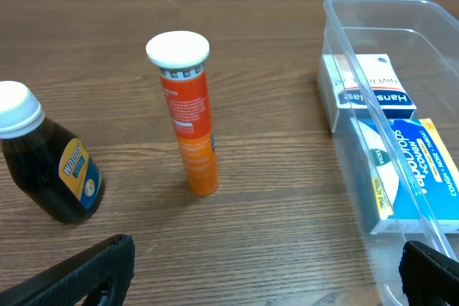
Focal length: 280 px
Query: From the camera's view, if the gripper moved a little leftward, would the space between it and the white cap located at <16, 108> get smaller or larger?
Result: smaller
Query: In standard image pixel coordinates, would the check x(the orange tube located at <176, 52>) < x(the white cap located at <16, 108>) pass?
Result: no
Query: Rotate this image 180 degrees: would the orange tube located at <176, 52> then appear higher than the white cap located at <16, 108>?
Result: no
